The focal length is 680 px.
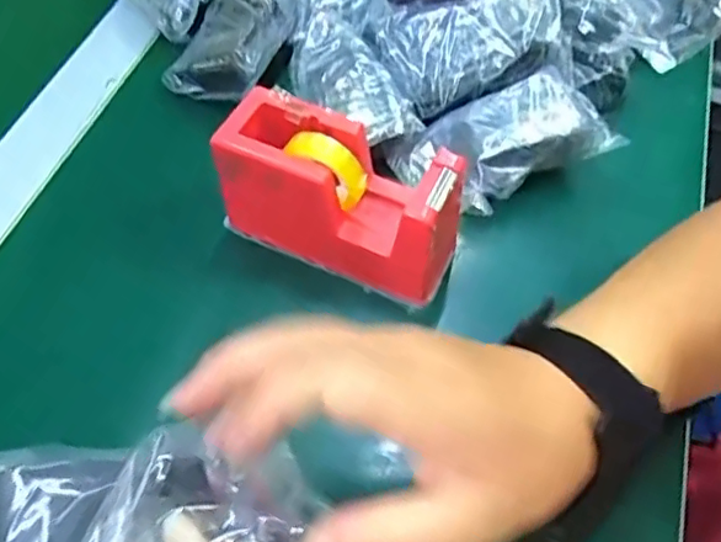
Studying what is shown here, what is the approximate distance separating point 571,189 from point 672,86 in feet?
0.427

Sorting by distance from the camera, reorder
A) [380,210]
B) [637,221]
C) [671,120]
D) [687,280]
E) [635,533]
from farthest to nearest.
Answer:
[671,120]
[637,221]
[380,210]
[635,533]
[687,280]

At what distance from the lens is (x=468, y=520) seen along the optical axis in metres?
0.209

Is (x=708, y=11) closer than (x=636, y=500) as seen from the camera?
No

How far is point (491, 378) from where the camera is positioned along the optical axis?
225 mm

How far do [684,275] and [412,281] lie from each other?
132 mm

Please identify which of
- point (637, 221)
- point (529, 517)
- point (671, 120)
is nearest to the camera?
point (529, 517)

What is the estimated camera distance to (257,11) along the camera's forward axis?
0.466 m

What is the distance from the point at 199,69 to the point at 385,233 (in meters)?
0.185

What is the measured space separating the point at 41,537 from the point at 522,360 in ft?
0.542

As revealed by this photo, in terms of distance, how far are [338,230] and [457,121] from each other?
11.7 centimetres

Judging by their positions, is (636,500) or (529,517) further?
(636,500)

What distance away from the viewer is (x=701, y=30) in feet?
1.569

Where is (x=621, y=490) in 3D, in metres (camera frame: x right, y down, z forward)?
(0.131, 0.110, 0.341)

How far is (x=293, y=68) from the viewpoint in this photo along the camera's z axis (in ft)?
1.532

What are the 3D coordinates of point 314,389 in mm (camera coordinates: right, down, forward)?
(-13, 34, 197)

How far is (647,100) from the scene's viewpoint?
1.545 ft

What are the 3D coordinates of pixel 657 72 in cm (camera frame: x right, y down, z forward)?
(20.6, -13.8, 47.3)

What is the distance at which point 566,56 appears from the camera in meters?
0.448

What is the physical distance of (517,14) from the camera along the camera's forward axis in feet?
1.437

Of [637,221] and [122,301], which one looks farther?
[122,301]

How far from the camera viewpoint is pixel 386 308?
15.33 inches

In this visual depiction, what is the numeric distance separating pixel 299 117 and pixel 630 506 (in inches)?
10.26
